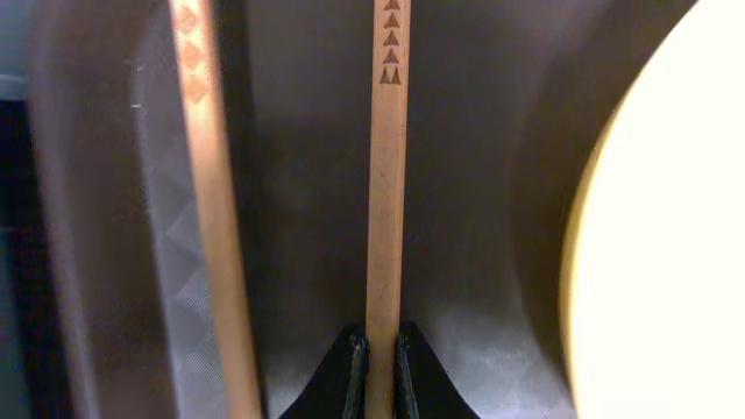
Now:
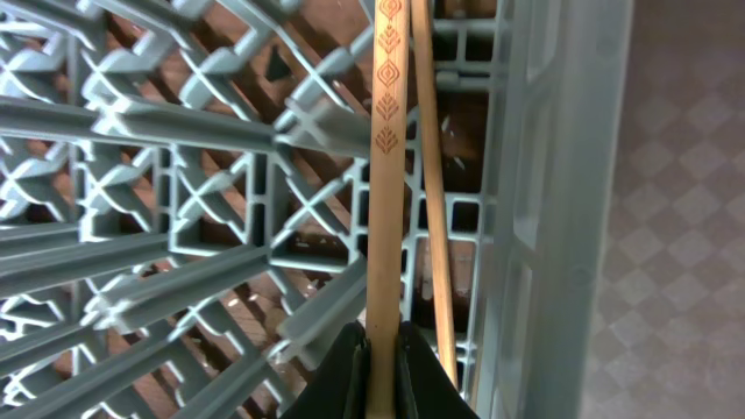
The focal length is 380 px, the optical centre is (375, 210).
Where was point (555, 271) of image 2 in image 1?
moved
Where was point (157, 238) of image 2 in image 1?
out of view
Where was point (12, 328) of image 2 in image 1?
out of view
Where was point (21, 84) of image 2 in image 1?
out of view
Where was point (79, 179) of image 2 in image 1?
out of view
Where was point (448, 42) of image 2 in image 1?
out of view
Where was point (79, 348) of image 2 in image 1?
out of view
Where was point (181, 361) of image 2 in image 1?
out of view
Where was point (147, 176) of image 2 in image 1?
out of view
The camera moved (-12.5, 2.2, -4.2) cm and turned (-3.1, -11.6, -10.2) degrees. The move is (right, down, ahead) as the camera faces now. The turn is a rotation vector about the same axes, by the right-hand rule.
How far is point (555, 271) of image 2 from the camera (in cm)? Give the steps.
Match in image 1: it moved, so can't triangulate
Depth ≈ 6.9 cm
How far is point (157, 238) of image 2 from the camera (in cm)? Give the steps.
Match in image 1: out of view, so can't triangulate
Depth ≈ 17.7 cm
